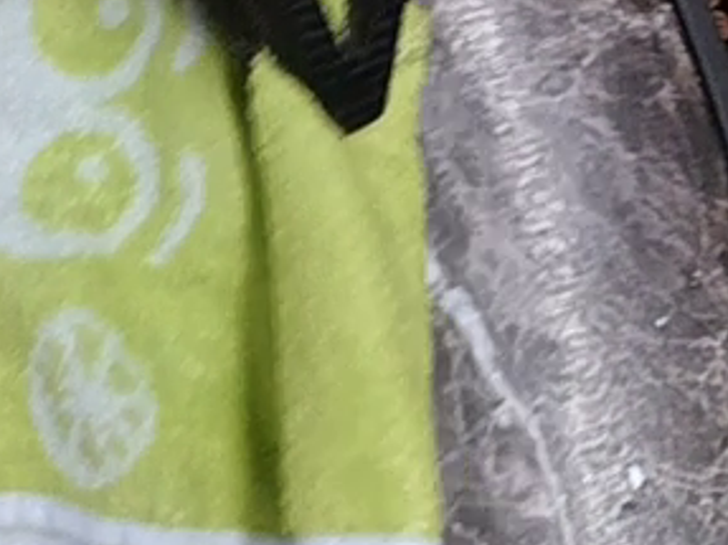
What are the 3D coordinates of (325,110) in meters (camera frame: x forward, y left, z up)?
(0.160, 0.007, 0.030)

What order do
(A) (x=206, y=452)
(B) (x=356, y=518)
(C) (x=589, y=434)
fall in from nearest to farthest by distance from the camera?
(B) (x=356, y=518), (A) (x=206, y=452), (C) (x=589, y=434)

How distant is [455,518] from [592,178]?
0.079 m

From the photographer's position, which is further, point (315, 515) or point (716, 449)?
point (716, 449)

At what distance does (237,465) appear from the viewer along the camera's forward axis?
15.6 cm

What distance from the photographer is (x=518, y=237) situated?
18.5cm

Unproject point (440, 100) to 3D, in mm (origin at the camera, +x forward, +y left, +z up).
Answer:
(188, -17, 38)

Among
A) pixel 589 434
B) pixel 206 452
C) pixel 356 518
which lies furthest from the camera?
pixel 589 434

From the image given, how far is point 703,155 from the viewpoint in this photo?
0.629 ft

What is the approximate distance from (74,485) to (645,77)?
0.499ft

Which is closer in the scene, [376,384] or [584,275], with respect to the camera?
[376,384]

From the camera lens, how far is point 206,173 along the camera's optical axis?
0.546ft

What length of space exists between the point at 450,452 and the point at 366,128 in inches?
2.68

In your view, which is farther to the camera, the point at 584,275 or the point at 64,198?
the point at 584,275

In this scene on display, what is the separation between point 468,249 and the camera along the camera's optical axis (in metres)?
0.184

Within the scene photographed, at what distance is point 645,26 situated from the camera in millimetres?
195

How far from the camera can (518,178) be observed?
18.7 cm

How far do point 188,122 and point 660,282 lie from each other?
0.107m

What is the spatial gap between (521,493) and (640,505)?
2.8 cm

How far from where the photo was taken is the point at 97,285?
162mm

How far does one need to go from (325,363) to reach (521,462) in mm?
59

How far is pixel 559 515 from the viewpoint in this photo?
178 mm

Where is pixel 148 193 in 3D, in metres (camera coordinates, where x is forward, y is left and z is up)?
(0.166, 0.042, 0.016)
